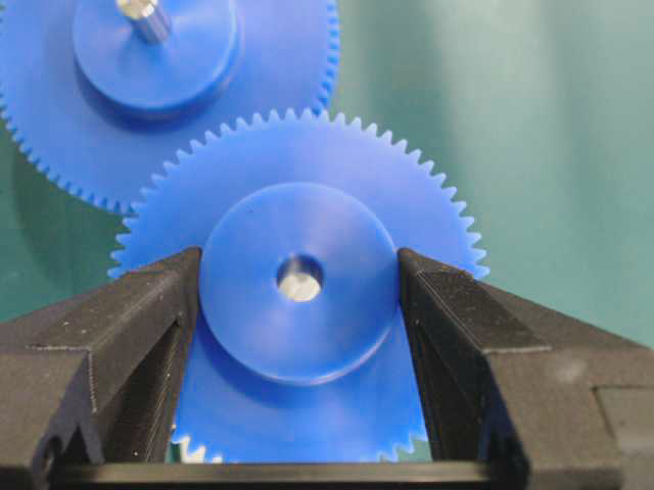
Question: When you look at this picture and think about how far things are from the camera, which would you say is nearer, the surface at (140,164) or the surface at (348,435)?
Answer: The surface at (348,435).

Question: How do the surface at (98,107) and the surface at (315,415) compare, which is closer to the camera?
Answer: The surface at (315,415).

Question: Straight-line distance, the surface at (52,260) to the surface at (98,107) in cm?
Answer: 7.4 cm.

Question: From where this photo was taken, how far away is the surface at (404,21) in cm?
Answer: 23.5 cm.

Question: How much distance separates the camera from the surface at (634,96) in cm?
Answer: 21.9 cm.

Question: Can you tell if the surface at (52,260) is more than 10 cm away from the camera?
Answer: Yes.

